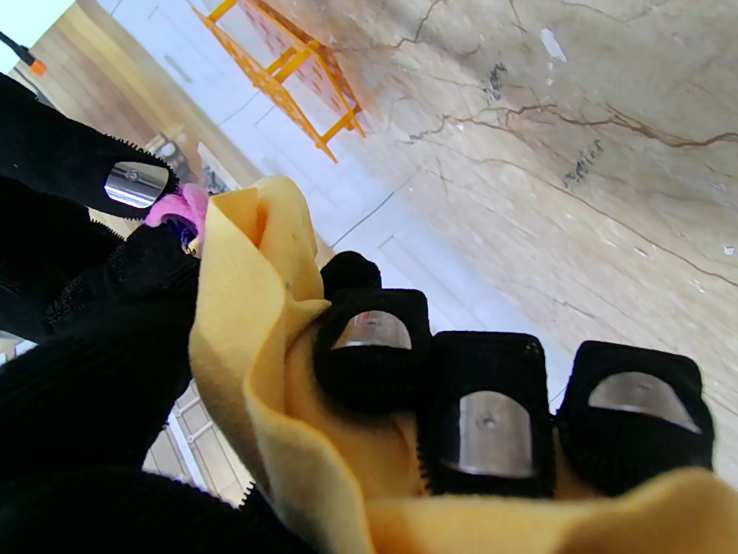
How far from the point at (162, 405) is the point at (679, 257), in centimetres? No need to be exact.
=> 19
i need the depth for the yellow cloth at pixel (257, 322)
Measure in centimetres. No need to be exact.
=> 7
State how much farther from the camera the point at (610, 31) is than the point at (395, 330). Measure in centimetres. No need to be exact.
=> 4
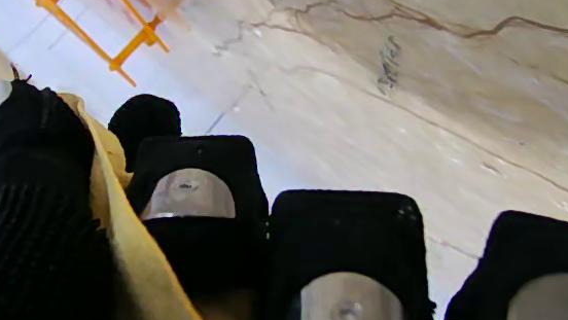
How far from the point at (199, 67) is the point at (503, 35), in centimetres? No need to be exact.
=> 37
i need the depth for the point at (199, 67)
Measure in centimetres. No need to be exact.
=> 48
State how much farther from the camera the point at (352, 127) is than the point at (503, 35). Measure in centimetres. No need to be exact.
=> 15
